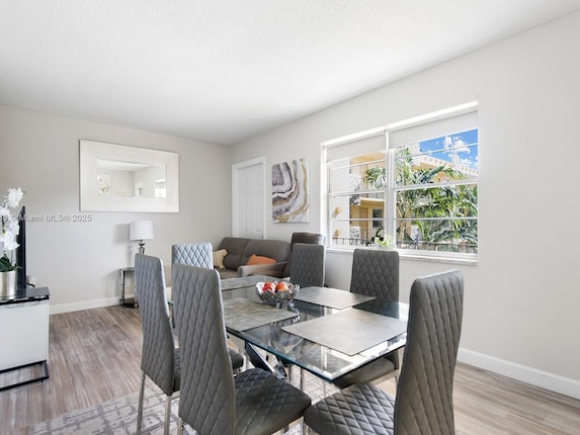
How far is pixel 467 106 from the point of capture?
109 inches

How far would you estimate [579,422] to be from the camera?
189cm

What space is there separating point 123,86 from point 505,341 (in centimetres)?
422

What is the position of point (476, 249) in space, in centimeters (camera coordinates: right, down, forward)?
(161, 28, 275)

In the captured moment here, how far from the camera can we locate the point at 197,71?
2.96 m

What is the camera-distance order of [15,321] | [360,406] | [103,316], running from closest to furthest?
[360,406]
[15,321]
[103,316]

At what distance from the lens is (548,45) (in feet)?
7.49

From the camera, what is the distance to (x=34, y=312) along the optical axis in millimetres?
2468

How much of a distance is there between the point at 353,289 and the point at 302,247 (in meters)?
0.69

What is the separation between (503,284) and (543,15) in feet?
6.41

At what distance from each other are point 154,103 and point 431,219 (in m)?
3.37

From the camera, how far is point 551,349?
7.40 feet

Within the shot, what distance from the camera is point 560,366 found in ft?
7.27

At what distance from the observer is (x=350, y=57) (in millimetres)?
2704

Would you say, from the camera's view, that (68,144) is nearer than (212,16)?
No

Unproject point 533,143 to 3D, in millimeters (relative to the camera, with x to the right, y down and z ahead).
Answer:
(1801, -550, 2351)

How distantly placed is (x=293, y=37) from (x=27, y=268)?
4216 millimetres

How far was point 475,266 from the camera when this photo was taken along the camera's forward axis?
2671 mm

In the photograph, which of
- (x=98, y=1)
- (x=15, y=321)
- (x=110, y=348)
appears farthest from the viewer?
(x=110, y=348)

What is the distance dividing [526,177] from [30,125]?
542 centimetres

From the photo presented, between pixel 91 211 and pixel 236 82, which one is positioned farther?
pixel 91 211

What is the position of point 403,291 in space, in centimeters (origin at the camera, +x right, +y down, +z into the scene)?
(112, 74, 314)

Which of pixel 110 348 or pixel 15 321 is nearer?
pixel 15 321
